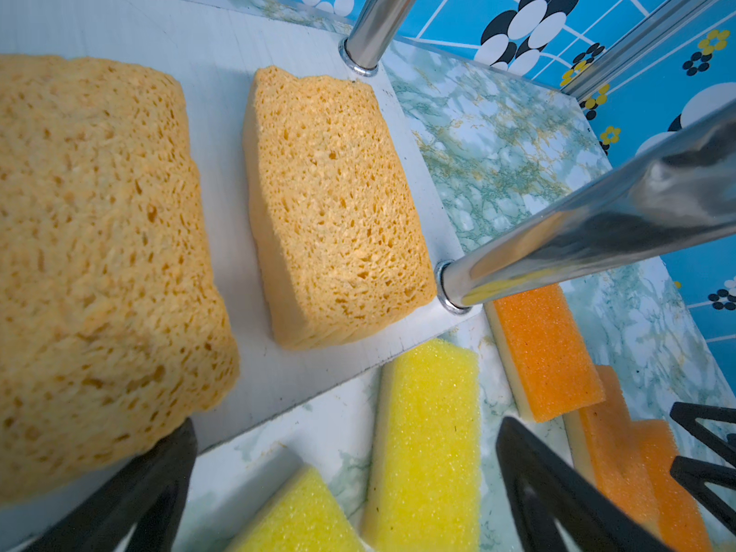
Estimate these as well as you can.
Operator: Does aligning the hand with the bright-yellow foam sponge at 422,508 involve moving right?
[A] Yes [B] No
Robot: [A] Yes
Operator: To line the tool tip up with the tan sponge at 345,265, do you move up or down in the image?
[A] up [B] down
Robot: [A] up
Operator: Please report the distance between the lens and the tan sponge at 345,265.
[A] 2.1 inches [B] 4.6 inches [C] 9.7 inches
Robot: [B] 4.6 inches
Operator: Would the hand remain short of the bright-yellow foam sponge at 422,508 following a 2 inches forward move along its axis?
[A] Yes [B] No
Robot: [B] No
